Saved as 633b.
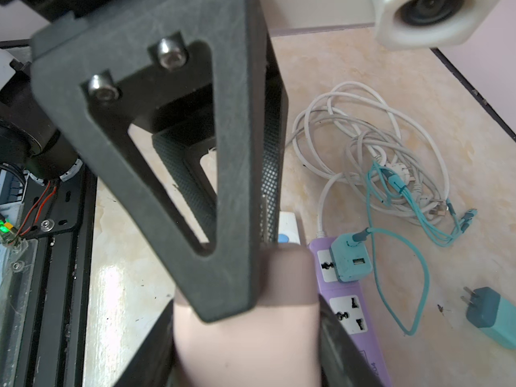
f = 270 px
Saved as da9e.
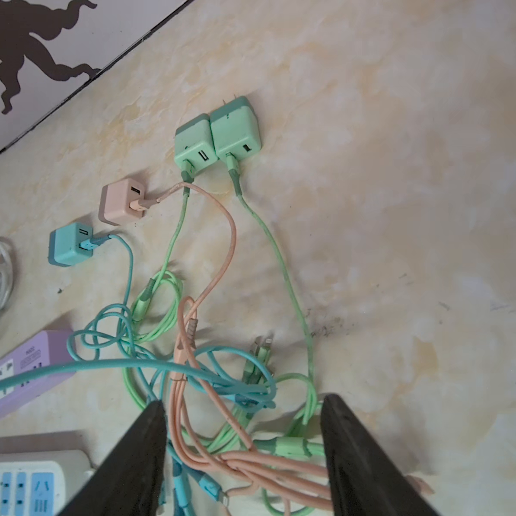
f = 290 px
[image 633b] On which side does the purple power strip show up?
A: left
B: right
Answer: B
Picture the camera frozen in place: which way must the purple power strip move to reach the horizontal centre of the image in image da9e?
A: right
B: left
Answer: A
